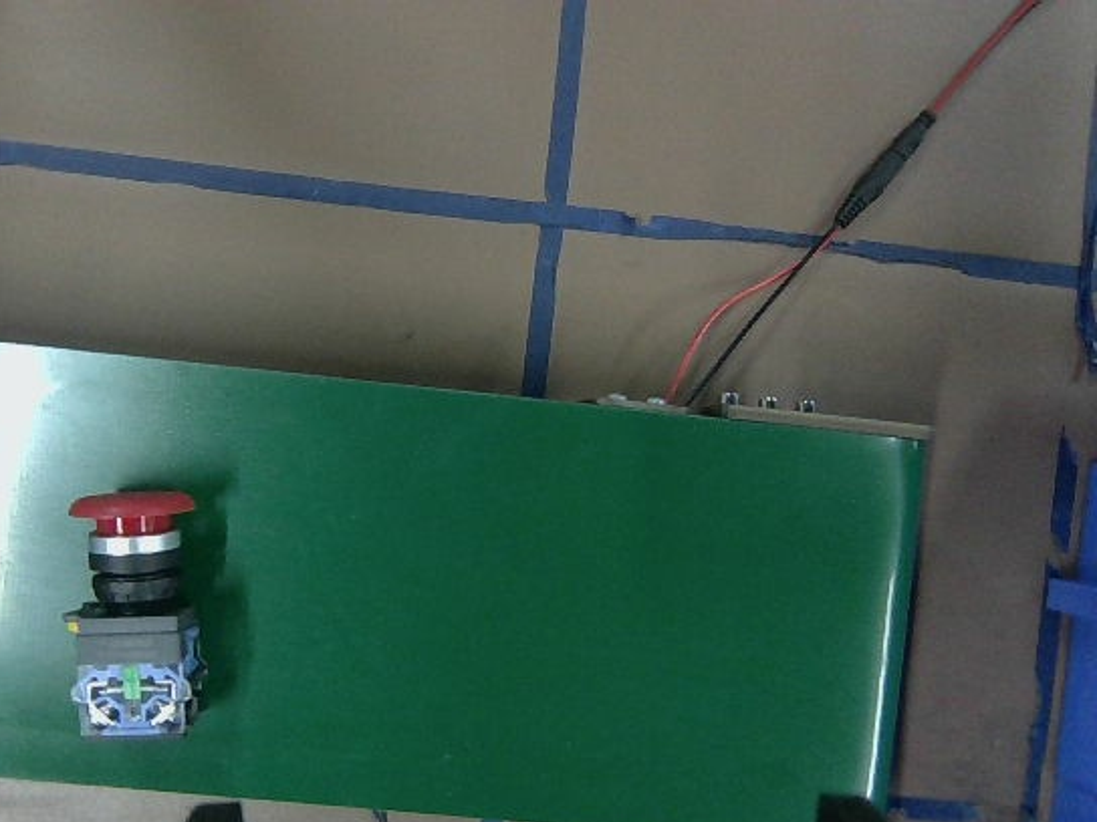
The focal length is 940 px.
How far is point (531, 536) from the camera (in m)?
0.331
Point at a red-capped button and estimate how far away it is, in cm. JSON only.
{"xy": [132, 512], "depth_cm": 31.0}
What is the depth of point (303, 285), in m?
0.392
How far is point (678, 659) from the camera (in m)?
0.335
